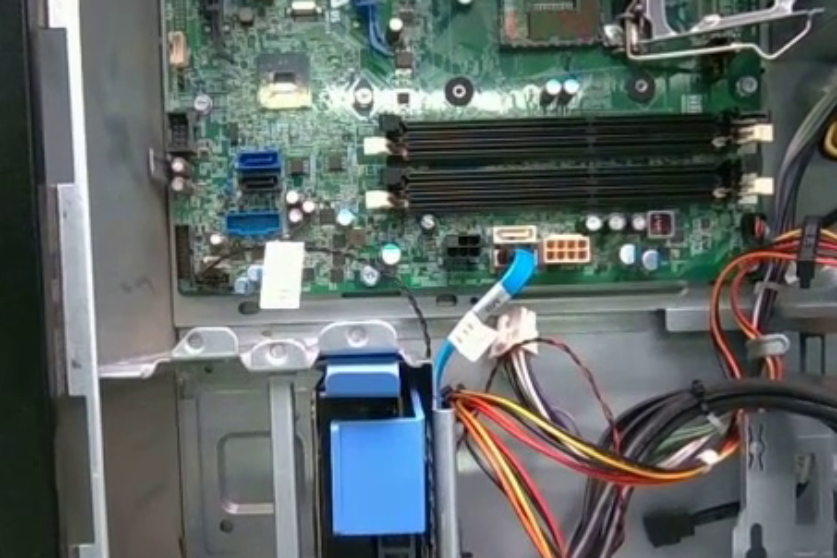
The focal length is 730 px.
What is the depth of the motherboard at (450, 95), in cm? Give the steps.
Physical size ≈ 24.4 cm
Endpoints: (167, 95), (760, 95)
Apparent size = 760 − 167 = 593 px
Depth = focal length × physical size ÷ apparent size = 730 × 24.4 ÷ 593 = 30.0 cm
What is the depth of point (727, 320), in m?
0.30
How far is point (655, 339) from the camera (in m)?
0.32
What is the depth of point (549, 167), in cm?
29.7
